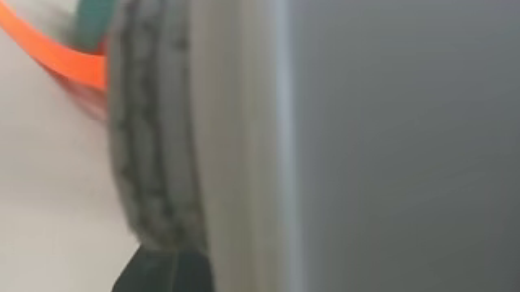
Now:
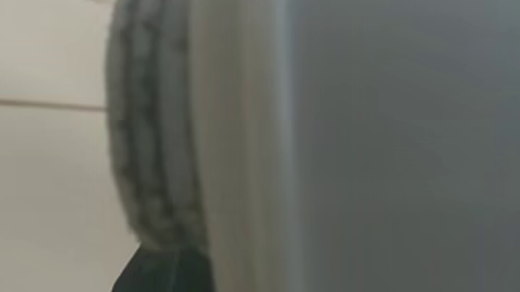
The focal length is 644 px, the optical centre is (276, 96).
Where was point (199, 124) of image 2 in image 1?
moved
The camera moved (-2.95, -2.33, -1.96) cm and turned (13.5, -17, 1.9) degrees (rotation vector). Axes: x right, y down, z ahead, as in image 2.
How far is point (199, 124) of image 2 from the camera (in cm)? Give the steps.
Same point in image 1: it moved, so can't triangulate
Estimated depth ≈ 5.0 cm
